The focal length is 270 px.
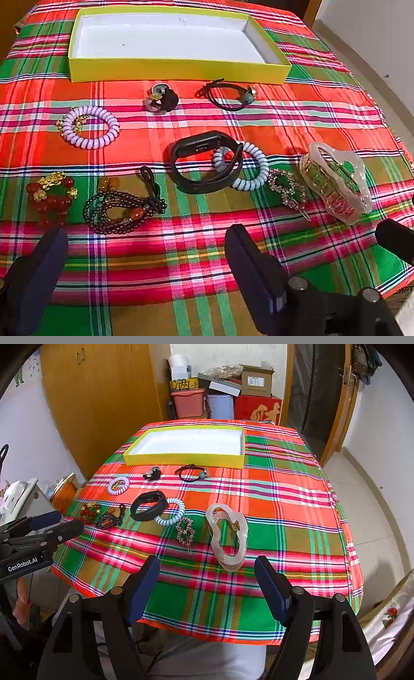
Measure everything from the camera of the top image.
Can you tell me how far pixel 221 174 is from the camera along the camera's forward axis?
0.744 feet

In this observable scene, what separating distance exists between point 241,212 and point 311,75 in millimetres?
293

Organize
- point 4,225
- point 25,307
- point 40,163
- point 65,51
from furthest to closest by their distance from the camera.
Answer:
point 65,51, point 40,163, point 4,225, point 25,307

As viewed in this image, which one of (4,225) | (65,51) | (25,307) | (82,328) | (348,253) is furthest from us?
(65,51)

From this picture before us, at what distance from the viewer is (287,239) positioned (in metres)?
0.229

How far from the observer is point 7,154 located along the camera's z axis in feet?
0.665

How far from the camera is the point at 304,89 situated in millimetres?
374

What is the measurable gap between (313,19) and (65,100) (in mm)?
1397

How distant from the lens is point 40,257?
7.8 cm

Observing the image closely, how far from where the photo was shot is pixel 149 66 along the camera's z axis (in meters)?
0.286

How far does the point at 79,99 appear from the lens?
0.855 feet

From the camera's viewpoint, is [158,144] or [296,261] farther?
[158,144]

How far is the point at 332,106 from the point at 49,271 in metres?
0.393

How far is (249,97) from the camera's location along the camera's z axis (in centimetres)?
31.2

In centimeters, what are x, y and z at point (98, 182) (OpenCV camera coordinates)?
(-9.0, 1.3, 21.5)

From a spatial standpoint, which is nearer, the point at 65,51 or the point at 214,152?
the point at 214,152

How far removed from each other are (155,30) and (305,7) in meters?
1.214

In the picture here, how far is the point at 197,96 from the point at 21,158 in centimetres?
20.0

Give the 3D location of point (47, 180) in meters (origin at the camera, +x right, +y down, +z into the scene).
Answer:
(-0.121, 0.011, 0.183)

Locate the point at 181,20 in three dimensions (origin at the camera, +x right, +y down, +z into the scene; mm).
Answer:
(-31, -236, 392)

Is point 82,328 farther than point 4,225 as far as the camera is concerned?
No

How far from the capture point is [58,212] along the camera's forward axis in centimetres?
18.8

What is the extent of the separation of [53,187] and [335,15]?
2264mm
